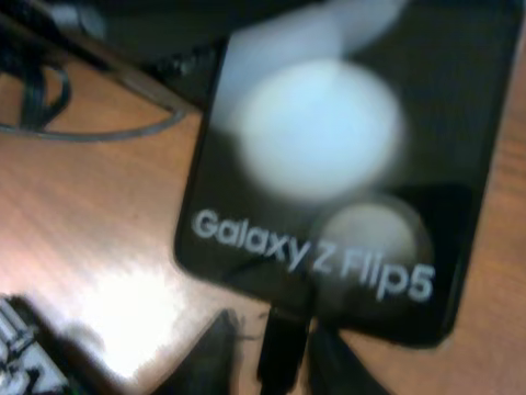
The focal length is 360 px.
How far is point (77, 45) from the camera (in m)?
0.100
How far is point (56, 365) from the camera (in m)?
0.350
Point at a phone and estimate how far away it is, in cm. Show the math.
Location: (335, 190)
Edge pixels: (207, 114), (486, 178)
Apparent size = sqrt((486 - 207)**2 + (178 - 114)**2) = 286 px
Real size ~ 7.0 cm
Distance from the camera = focal length * real size / apparent size = 360 * 7.0 / 286 = 8.8 cm
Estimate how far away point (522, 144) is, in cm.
25.4
